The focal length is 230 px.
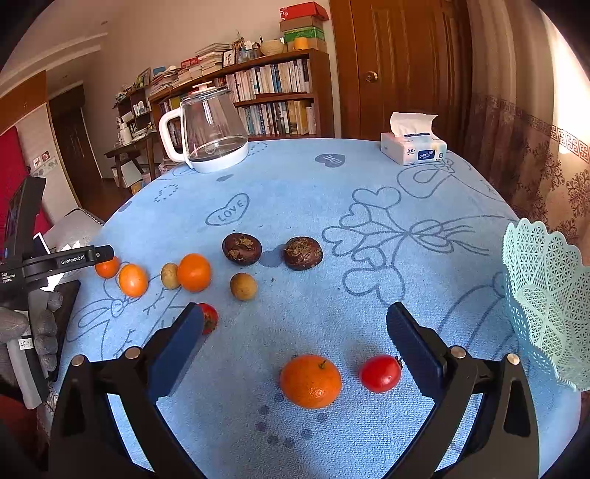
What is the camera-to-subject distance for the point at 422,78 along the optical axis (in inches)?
33.62

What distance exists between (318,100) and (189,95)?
0.898 m

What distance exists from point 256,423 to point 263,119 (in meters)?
1.503

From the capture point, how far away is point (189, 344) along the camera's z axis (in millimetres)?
88

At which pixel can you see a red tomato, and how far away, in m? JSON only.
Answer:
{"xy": [379, 372], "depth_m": 0.122}

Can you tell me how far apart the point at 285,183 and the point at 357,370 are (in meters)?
0.305

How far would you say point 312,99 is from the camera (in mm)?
1084

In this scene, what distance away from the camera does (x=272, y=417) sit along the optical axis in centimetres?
12.0

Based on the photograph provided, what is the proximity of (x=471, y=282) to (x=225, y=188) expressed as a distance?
0.391m

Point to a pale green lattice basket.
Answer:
(545, 294)

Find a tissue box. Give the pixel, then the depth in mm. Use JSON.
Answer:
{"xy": [412, 147], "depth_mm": 369}

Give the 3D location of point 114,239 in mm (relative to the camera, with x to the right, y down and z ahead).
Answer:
(-310, -4, 307)

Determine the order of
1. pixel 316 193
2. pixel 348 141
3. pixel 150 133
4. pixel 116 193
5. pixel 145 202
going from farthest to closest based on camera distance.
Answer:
1. pixel 116 193
2. pixel 150 133
3. pixel 348 141
4. pixel 145 202
5. pixel 316 193

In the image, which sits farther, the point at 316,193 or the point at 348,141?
the point at 348,141

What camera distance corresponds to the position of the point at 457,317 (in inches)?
6.15

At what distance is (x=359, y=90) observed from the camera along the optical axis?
1.078 metres

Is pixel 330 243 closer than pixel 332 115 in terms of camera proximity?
Yes

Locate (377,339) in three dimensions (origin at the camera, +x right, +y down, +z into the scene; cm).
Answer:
(6.7, 7.8, 15.9)

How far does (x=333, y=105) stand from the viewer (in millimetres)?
1208

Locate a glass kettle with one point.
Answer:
[212,129]

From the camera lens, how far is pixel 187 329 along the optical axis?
0.089 meters
